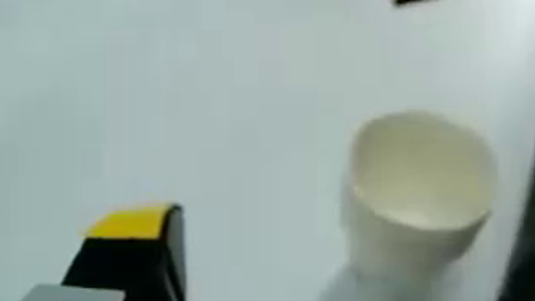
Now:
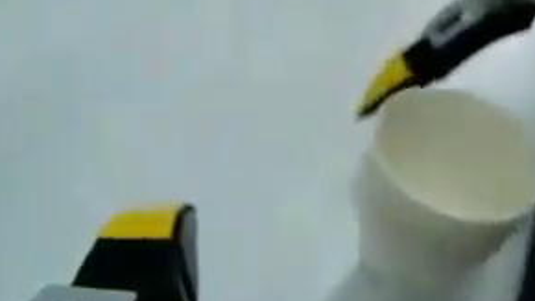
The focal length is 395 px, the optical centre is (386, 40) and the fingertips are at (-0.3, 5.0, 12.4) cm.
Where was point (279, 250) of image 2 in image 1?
[273, 252]
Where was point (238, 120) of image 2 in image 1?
[239, 132]
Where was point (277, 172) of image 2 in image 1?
[274, 180]
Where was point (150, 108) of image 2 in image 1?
[157, 123]
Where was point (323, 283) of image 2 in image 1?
[314, 282]
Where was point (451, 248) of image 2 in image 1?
[421, 253]
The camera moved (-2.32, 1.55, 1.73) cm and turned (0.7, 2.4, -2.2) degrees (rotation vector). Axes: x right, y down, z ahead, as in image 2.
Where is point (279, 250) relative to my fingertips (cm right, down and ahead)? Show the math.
In image 1: (273, 252)
Lens distortion: too large to triangulate
Depth ≈ 20.5 cm
Right of the camera ≈ -6.4 cm
Down from the camera ≈ 12.5 cm
From the fingertips = (right, down, depth) − fingertips = (-6.4, 12.5, 20.5) − (-0.3, 5.0, 12.4) = (-6.1, 7.5, 8.1) cm
If I closed now, would that point be between the fingertips? no
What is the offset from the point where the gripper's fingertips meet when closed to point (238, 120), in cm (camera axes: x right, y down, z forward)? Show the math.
In image 1: (239, 132)
Lens distortion: too large to triangulate
Depth ≈ 29.2 cm
Right of the camera ≈ -11.7 cm
Down from the camera ≈ 6.4 cm
From the fingertips = (right, down, depth) − fingertips = (-11.7, 6.4, 29.2) − (-0.3, 5.0, 12.4) = (-11.4, 1.4, 16.8) cm
If I closed now, would that point be between the fingertips? no
